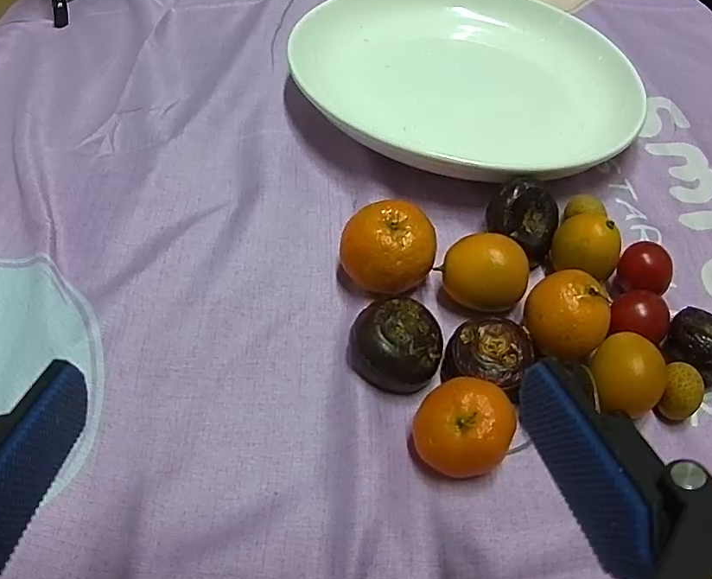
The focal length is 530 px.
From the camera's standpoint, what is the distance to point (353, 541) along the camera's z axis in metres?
0.179

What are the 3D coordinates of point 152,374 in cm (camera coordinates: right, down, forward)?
(-8.7, 3.9, 21.8)

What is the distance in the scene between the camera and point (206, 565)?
0.169 metres

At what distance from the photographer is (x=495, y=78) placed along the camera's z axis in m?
0.363

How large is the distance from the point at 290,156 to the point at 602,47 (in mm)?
263

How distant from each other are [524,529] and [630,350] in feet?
0.272

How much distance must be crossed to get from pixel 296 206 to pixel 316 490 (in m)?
0.153

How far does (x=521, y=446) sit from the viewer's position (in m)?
0.204

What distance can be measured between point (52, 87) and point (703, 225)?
1.641 feet

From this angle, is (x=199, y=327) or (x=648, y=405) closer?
(x=648, y=405)

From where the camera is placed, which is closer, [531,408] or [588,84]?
[531,408]

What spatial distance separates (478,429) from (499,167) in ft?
0.453

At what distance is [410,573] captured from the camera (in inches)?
6.72

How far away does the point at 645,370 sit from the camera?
0.196 metres

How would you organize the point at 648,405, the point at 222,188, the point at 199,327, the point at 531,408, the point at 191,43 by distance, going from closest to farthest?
the point at 531,408
the point at 648,405
the point at 199,327
the point at 222,188
the point at 191,43

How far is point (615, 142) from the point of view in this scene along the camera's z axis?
288 mm

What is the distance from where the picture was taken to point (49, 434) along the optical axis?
0.090 metres

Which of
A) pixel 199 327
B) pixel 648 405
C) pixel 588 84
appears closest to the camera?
pixel 648 405

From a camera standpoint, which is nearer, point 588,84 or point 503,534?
point 503,534

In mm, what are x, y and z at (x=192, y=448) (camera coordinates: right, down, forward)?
(-64, 65, 200)

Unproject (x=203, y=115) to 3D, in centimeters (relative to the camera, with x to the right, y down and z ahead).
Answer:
(-10.2, -11.6, 33.2)

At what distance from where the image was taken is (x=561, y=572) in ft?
0.553

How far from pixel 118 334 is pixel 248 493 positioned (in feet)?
0.317
